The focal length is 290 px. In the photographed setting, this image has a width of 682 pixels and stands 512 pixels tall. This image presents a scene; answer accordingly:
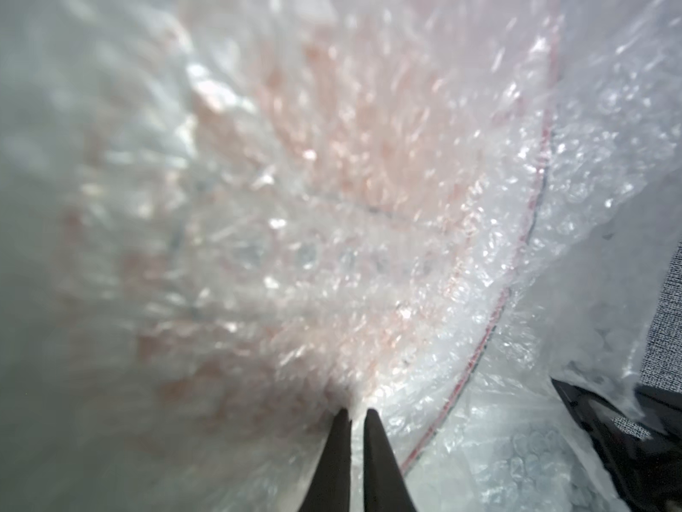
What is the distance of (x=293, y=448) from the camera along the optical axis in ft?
0.311

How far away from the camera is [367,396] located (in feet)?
0.371

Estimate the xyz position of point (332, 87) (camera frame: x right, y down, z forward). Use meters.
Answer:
(-0.002, -0.031, 0.057)

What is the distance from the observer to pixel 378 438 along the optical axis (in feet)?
0.255

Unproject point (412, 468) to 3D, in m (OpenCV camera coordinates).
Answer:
(0.036, 0.101, 0.142)

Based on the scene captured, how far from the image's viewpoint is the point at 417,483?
0.147 m

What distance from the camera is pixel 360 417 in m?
0.112

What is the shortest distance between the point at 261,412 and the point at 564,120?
0.129 meters

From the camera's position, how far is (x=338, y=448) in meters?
0.075

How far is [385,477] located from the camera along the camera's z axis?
0.064 meters

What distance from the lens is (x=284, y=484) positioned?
0.310ft

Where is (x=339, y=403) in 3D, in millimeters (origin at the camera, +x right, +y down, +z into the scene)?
(0, 51, 103)

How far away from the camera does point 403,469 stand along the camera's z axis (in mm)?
137
